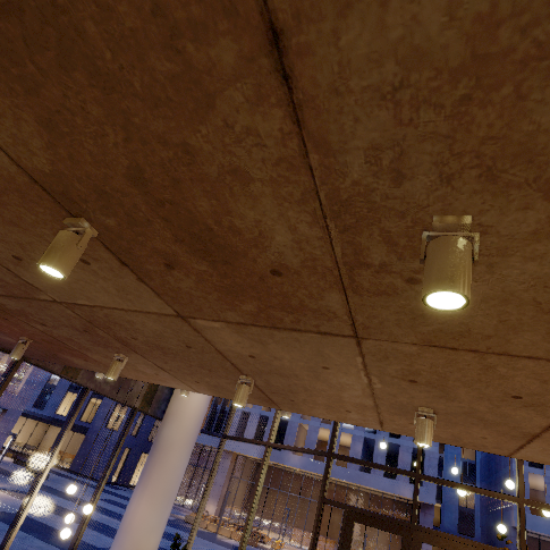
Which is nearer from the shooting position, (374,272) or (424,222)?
(424,222)

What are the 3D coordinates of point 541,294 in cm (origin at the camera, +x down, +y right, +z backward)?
(9, 121, -160)

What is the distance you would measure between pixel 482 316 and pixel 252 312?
4.84 feet

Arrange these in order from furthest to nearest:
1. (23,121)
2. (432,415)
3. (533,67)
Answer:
(432,415) > (23,121) > (533,67)

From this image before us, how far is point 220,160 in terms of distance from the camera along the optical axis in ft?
4.88

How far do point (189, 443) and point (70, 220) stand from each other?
10136mm

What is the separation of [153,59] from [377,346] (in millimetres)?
2097

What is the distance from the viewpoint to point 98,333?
14.4 ft

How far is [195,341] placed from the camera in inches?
142

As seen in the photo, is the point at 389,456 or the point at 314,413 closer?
the point at 314,413

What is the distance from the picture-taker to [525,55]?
0.91 metres

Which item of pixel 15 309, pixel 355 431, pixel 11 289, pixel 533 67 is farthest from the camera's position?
pixel 355 431

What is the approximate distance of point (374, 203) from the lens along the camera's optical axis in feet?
4.72

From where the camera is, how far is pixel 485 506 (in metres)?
33.6

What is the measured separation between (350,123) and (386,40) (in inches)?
9.9

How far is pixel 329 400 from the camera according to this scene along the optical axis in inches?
164

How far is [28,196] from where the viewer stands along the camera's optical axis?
2.14 meters

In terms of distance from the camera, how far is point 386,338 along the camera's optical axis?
7.86ft

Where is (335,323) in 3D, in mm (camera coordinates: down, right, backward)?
(338, 409, -2418)

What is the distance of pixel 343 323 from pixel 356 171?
1268mm

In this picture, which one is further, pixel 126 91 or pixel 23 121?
pixel 23 121

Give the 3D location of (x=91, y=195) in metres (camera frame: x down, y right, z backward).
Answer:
(-0.40, -0.94, -1.95)

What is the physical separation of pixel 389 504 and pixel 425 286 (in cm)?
4016
